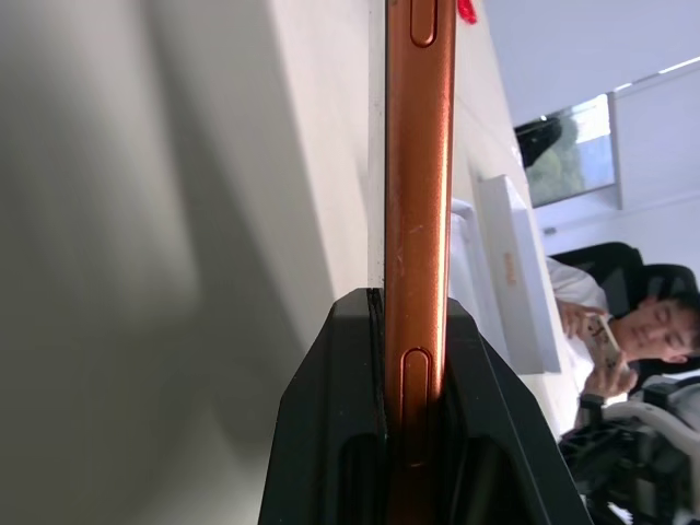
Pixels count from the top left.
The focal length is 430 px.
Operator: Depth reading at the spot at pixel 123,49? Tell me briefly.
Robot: I'd say 103 millimetres.
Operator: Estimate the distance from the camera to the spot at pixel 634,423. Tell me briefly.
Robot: Roughly 249 millimetres from the viewpoint.
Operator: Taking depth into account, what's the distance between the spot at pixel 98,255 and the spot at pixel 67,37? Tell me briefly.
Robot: Somewhere around 49 millimetres.
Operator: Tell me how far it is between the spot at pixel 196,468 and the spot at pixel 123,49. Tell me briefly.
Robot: Around 100 millimetres.
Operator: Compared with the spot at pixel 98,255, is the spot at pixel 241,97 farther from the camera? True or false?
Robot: true
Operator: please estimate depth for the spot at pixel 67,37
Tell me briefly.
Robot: It's roughly 92 millimetres from the lens.
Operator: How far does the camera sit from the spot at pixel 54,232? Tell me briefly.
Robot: 81 millimetres.
